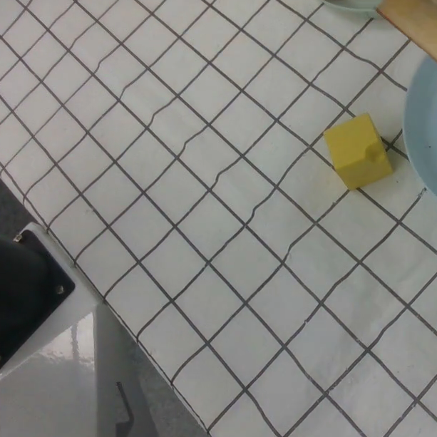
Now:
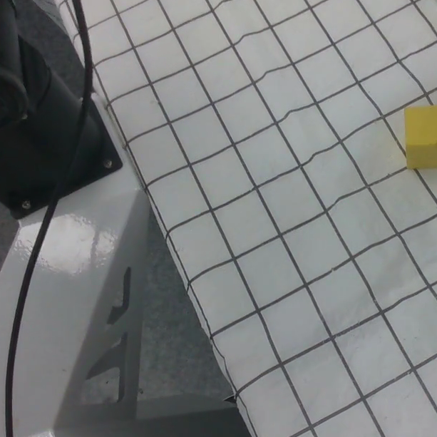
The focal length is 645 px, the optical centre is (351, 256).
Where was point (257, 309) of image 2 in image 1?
[244, 388]
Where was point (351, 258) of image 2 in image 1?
[321, 303]
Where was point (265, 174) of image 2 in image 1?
[213, 245]
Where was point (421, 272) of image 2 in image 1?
[395, 294]
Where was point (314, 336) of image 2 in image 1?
[306, 398]
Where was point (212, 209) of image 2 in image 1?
[172, 300]
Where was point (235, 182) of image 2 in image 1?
[187, 264]
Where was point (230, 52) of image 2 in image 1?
[146, 135]
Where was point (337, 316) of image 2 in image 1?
[324, 369]
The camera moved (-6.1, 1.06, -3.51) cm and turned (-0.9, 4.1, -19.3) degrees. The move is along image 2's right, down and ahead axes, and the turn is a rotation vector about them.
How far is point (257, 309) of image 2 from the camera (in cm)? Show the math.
In image 1: (244, 388)
Lens distortion: small
Without the rotation = (244, 388) rotated by (0.9, -4.1, 19.3) degrees = (160, 329)
Shift in x = 160 - 257 = -97 px
Pixels from centre = 160 - 351 = -191 px
Depth = (focal length · move right - pixels from centre · move ahead) / shift = (645 · (-6.1) - (-191) · (-3.51)) / (-97) = (-3934.5 - 670.41) / (-97) = -4604.91 / (-97) = 47.5 cm
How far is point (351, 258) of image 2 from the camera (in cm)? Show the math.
In image 1: (321, 303)
Lens distortion: small
Without the rotation = (321, 303) rotated by (0.9, -4.1, 19.3) degrees = (263, 273)
Shift in x = 263 - 351 = -88 px
Pixels from centre = 263 - 351 = -88 px
Depth = (focal length · move right - pixels from centre · move ahead) / shift = (645 · (-6.1) - (-88) · (-3.51)) / (-88) = (-3934.5 - 308.88) / (-88) = -4243.38 / (-88) = 48.2 cm
